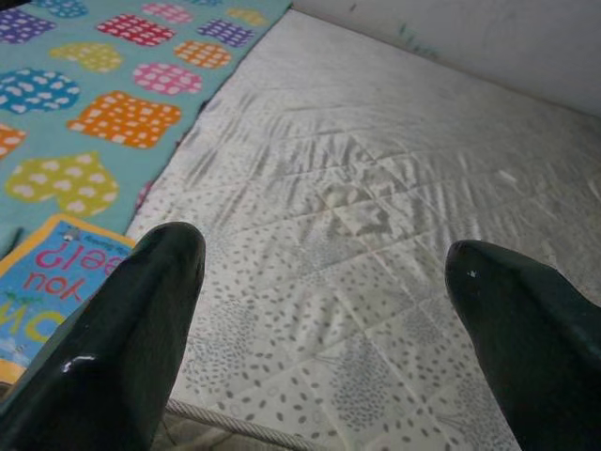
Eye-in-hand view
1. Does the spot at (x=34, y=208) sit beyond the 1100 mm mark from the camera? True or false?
false
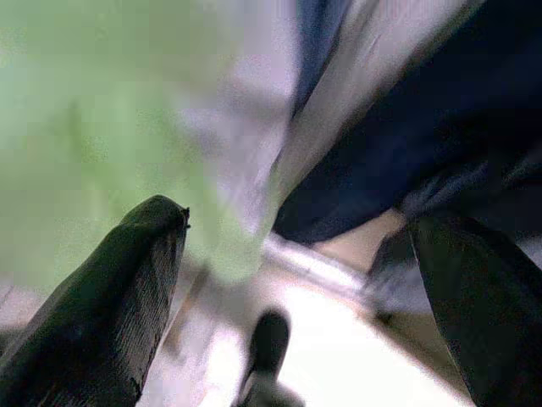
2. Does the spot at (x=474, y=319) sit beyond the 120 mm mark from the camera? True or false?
false
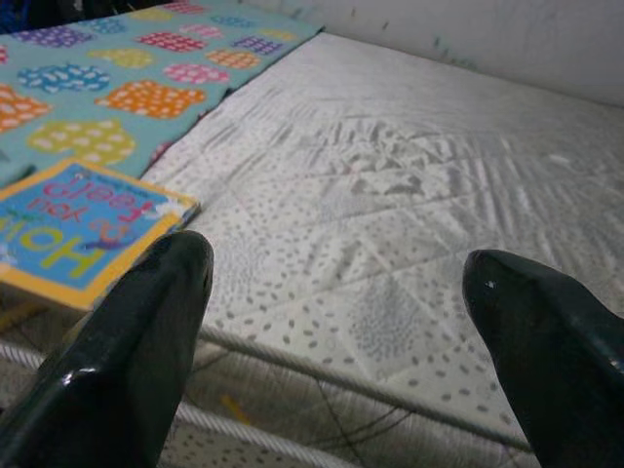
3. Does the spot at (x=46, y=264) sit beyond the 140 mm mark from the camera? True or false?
true
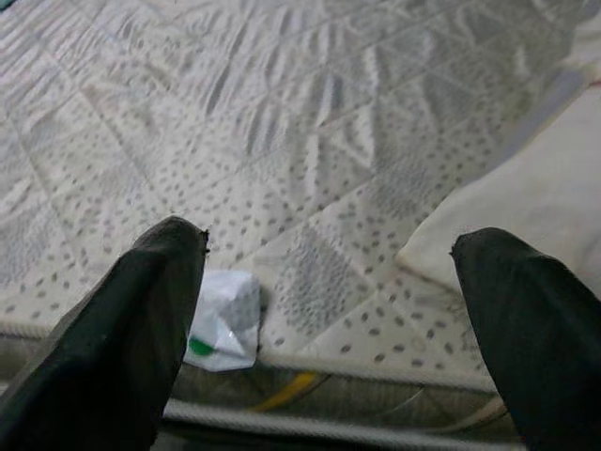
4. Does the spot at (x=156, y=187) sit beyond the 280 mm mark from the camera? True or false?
true
